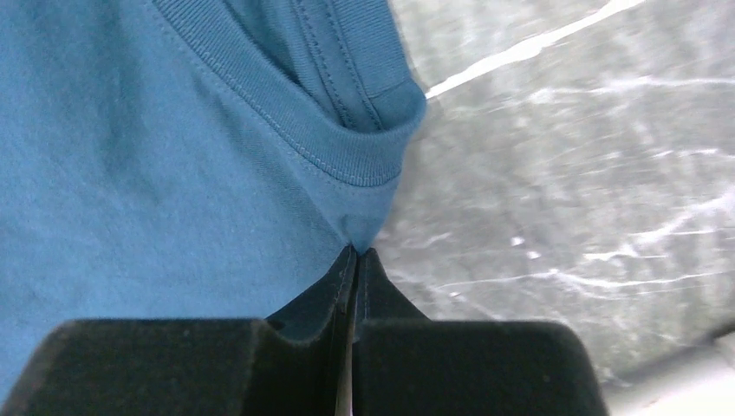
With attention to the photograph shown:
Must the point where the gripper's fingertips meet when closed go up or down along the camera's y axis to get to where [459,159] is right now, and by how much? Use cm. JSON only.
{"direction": "up", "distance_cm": 3.5}

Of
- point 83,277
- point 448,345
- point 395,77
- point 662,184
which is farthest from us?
point 83,277

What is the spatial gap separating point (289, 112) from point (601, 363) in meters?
0.192

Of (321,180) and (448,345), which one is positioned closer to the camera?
(448,345)

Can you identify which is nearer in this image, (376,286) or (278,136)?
(376,286)

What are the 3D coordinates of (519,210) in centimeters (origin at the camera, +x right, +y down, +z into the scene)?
(5.6, 0.1, 14.4)

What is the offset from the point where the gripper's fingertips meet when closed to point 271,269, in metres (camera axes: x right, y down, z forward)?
(-0.037, 0.008, 0.008)

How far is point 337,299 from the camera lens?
89 millimetres

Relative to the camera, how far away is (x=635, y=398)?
0.178 metres

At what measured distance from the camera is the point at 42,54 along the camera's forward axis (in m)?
0.118

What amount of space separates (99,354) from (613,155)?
0.153 m

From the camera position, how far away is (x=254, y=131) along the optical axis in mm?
129

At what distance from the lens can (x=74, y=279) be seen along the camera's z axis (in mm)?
160

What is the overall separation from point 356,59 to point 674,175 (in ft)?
0.406

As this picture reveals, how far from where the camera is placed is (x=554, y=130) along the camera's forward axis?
0.424 ft

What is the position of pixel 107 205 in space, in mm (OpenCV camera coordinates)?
(-102, 0, 143)

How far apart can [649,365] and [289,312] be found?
0.200 m

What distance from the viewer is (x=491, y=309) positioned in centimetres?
16.9

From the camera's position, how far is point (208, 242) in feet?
0.496

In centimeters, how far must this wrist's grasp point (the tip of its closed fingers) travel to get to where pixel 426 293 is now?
3.7

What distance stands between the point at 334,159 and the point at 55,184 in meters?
0.105

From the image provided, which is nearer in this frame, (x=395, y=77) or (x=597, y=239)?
(x=395, y=77)

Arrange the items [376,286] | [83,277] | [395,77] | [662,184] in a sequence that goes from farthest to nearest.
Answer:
1. [83,277]
2. [662,184]
3. [395,77]
4. [376,286]

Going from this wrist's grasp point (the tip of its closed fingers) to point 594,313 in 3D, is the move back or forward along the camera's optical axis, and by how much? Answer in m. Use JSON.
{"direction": "forward", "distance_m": 0.022}

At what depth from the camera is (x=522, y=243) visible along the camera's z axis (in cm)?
15.2

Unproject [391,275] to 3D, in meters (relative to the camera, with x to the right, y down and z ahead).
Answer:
(0.007, 0.029, 0.158)

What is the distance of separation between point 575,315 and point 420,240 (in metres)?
0.085
